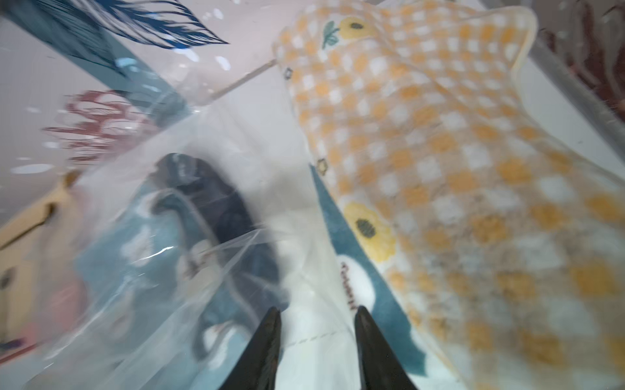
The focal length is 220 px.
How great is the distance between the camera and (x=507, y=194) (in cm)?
11.2

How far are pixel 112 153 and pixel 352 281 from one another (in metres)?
0.568

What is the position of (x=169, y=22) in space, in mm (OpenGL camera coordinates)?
(-234, 257, -355)

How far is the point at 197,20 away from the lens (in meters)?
0.363

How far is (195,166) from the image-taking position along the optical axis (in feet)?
1.164

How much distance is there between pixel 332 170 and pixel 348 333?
0.200 m

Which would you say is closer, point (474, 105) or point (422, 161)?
point (422, 161)

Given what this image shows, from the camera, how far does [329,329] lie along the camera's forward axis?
0.277m

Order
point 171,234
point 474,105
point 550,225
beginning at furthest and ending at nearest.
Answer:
point 171,234 > point 474,105 > point 550,225

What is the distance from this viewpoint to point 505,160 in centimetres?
11.8

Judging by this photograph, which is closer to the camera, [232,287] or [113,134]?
[232,287]

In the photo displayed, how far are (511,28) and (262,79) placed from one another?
35.1 centimetres

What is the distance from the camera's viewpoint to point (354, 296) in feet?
0.663

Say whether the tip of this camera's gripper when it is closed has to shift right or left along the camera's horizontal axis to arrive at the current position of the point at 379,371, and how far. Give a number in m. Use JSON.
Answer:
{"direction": "right", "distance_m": 0.018}

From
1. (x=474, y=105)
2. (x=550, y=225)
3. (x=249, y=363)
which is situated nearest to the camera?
(x=249, y=363)

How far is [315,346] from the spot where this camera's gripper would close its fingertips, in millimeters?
224

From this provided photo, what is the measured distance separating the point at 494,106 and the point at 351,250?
163mm

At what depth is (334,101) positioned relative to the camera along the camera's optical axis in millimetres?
211

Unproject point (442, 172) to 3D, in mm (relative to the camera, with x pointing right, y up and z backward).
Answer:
(80, 12, -136)

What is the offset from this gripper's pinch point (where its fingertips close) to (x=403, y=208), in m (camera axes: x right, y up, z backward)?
(0.059, 0.041, -0.050)

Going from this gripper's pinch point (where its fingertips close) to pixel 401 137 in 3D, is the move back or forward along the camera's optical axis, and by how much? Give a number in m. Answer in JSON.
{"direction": "forward", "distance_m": 0.066}

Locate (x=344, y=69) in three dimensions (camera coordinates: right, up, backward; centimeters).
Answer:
(3.1, 11.3, -21.6)

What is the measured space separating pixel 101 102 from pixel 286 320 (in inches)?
19.91

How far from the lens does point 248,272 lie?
288 mm

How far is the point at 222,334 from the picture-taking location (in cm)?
24.5

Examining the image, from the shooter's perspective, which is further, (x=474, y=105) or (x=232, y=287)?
(x=232, y=287)

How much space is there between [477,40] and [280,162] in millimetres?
270
